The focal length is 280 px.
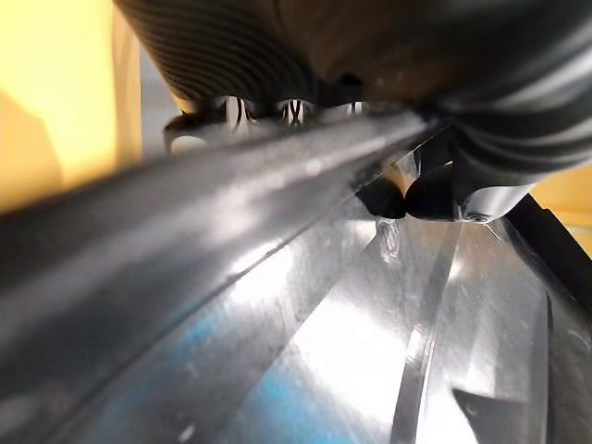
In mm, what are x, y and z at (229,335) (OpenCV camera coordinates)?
(-17, 23, 62)

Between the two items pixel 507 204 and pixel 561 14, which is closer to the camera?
pixel 561 14

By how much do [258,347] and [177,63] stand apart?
0.232ft

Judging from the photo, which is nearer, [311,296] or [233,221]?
[233,221]

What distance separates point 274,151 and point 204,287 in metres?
0.031

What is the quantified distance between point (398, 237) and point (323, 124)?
0.057m

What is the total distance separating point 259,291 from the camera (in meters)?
0.069

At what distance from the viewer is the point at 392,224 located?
0.104m

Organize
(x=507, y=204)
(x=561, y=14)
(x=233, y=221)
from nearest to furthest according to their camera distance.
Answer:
(x=561, y=14) < (x=233, y=221) < (x=507, y=204)

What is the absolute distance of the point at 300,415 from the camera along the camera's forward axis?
0.232 feet

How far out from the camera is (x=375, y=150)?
6.8cm

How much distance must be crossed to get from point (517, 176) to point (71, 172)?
33.5cm

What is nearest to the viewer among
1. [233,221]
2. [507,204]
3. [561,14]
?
[561,14]

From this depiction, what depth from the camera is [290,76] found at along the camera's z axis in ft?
0.207

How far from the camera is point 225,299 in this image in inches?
2.45

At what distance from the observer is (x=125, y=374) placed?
0.158 ft

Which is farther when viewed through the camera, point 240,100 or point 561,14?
point 240,100

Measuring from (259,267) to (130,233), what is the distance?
30mm

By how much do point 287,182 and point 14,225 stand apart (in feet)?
0.147

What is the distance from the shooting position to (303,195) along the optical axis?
6.7 centimetres

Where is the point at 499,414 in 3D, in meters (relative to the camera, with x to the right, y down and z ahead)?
(0.080, 0.075, 0.116)

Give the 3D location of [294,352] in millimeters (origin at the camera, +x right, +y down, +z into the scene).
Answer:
(-3, 33, 75)

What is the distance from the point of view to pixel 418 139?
2.49 inches
